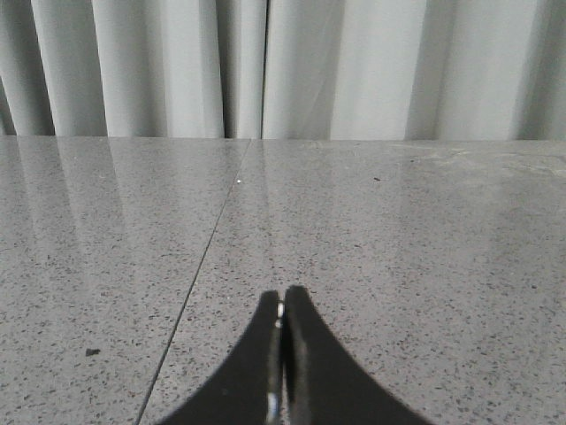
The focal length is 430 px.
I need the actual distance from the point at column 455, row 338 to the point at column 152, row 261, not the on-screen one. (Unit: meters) 0.22 m.
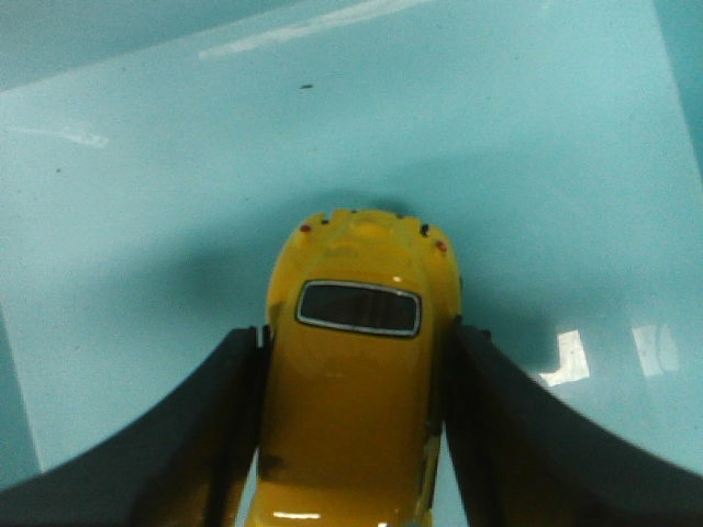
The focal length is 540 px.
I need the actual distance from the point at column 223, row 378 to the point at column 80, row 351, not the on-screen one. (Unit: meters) 0.11 m.
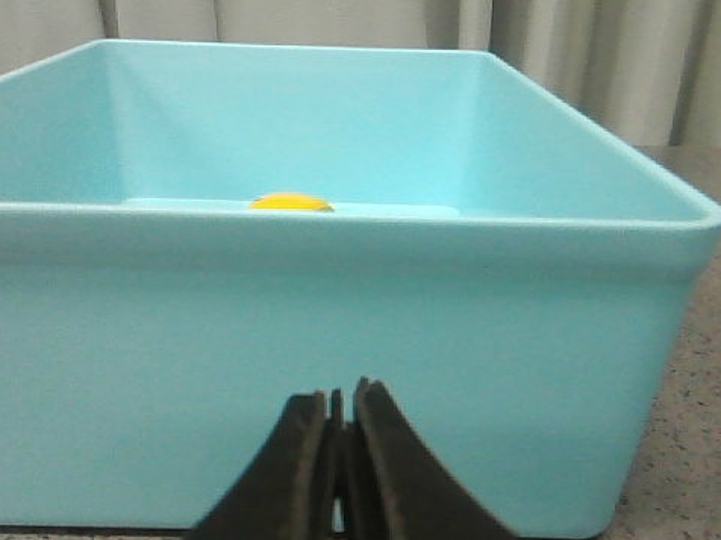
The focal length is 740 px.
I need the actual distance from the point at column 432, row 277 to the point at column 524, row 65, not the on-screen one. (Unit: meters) 0.55 m.
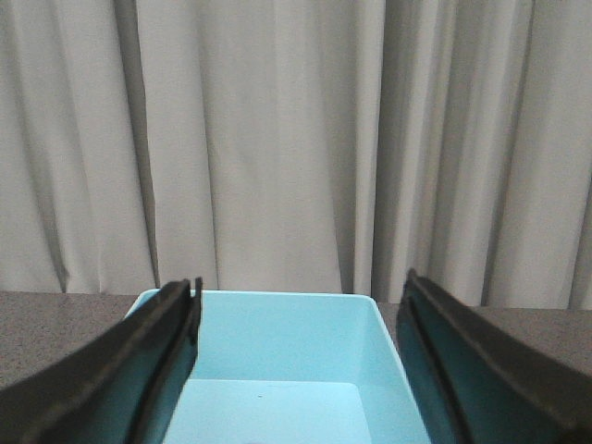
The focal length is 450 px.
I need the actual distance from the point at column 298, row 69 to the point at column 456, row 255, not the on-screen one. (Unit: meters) 0.37 m.
